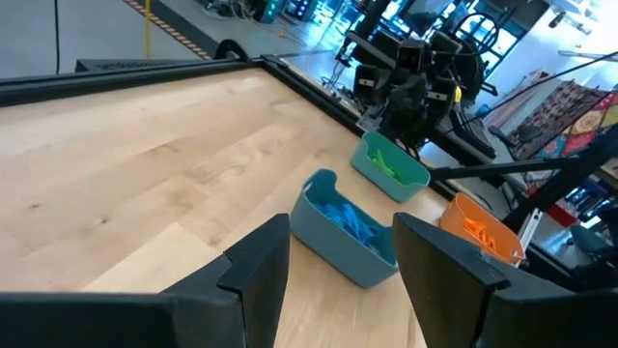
> Exercise: find the lateral displacement from the fingertips to the blue basket at pixel (368, 264). Answer in a sentence.
The sideways correction needed to align the end effector with the blue basket at pixel (368, 264) is 2.1 inches to the right.
> How much more forward travel do the fingers need to be level with the blue basket at pixel (368, 264)? Answer in a sentence.
Moving straight along its axis, the tool tip reaches the level of the blue basket at pixel (368, 264) after 8.0 inches.
> My hand camera: how far up or down to the blue basket at pixel (368, 264) from my aim? Answer in a sentence.
In the end effector frame, the vertical misalignment between the approach axis and the blue basket at pixel (368, 264) is 6.3 inches down.
